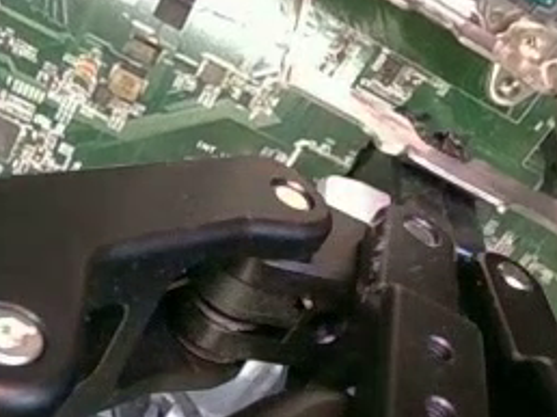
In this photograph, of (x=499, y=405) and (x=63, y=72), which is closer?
(x=499, y=405)

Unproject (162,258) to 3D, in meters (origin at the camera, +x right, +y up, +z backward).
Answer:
(-0.012, -0.005, -0.095)

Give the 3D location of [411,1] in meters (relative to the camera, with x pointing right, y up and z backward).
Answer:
(0.029, 0.044, -0.182)

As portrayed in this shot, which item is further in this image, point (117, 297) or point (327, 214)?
point (327, 214)

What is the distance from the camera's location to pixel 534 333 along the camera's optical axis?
0.114 m

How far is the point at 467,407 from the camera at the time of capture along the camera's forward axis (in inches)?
3.31

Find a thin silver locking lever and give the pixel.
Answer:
(512, 195)

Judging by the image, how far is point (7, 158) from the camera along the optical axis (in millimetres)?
219

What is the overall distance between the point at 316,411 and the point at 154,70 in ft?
0.438

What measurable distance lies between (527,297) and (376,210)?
1.06 inches

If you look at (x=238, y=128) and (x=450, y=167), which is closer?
(x=450, y=167)

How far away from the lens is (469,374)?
9.0cm

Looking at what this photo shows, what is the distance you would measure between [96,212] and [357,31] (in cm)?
11.4

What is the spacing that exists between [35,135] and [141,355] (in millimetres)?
122

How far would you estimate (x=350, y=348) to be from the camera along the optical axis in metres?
0.097

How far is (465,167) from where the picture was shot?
0.153 metres

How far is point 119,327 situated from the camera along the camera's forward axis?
0.098 m

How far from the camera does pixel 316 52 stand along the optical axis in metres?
0.196
